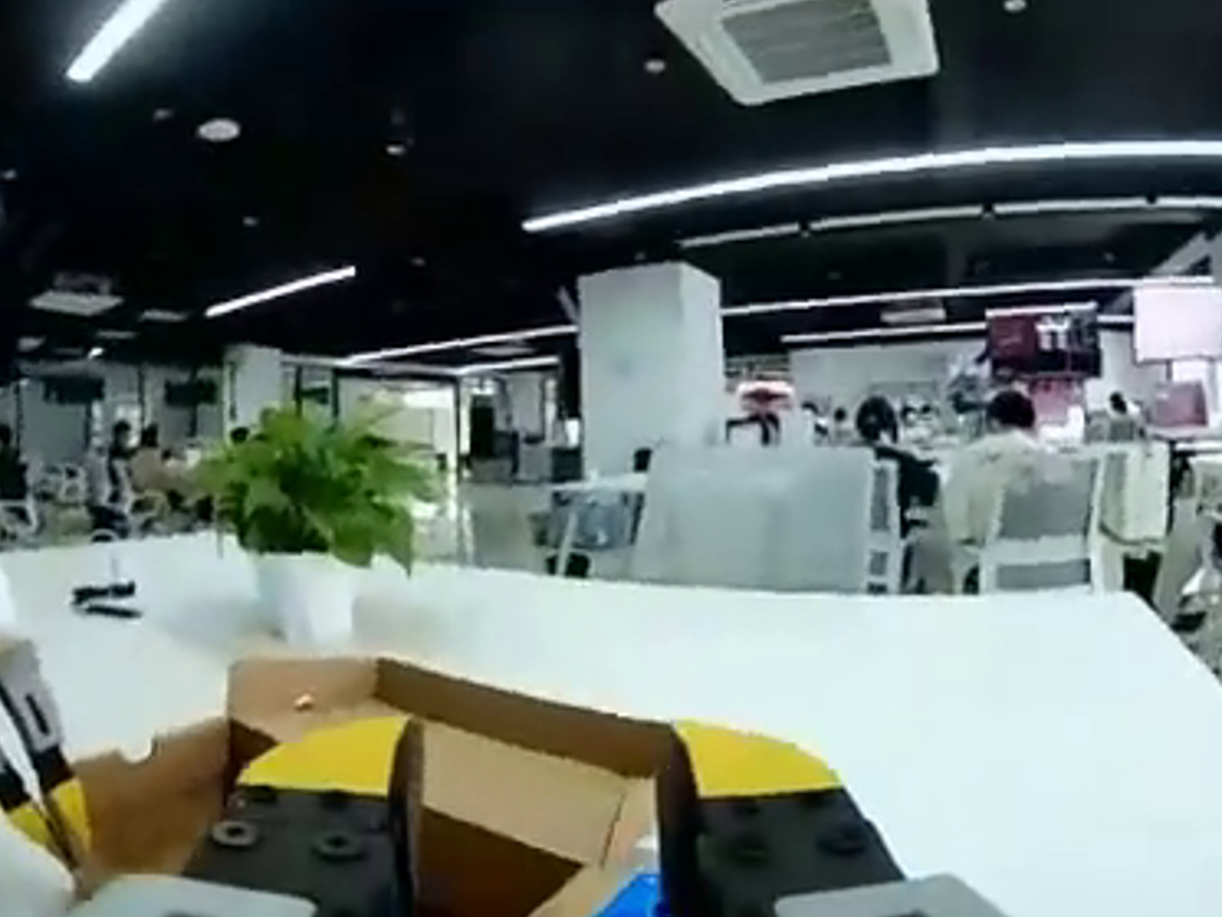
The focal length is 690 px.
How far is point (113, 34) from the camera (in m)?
2.01
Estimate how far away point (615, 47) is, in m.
2.67
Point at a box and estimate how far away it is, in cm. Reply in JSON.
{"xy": [537, 787], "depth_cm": 38.2}
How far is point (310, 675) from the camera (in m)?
0.50
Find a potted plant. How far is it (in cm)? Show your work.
Location: (316, 497)
Endpoints: (256, 564), (406, 451)
Span in pixels = √((406 − 256)² + (564 − 451)²) = 188 px
True span ≈ 27.1 cm
Depth = focal length × true span ÷ span in pixels = 690 × 27.1 ÷ 188 = 99.5 cm
